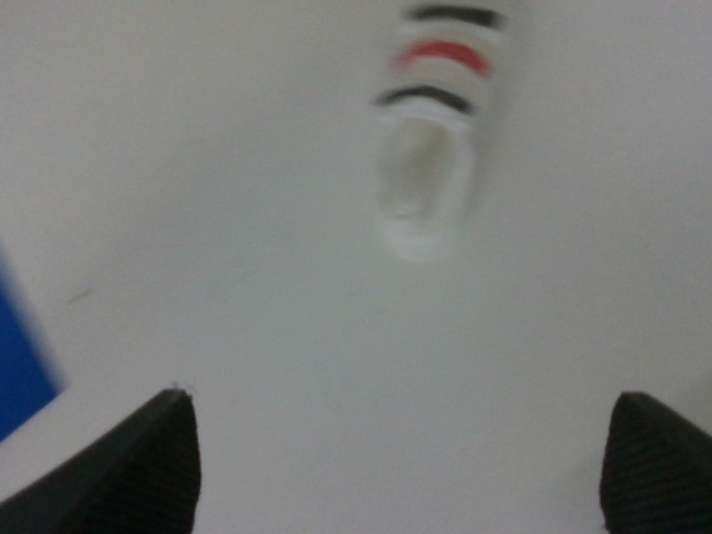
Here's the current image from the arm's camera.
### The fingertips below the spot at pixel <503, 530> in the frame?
no

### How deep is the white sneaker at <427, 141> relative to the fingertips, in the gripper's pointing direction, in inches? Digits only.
6.8

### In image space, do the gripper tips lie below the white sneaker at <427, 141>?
yes

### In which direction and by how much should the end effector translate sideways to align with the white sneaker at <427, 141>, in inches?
0.8 right

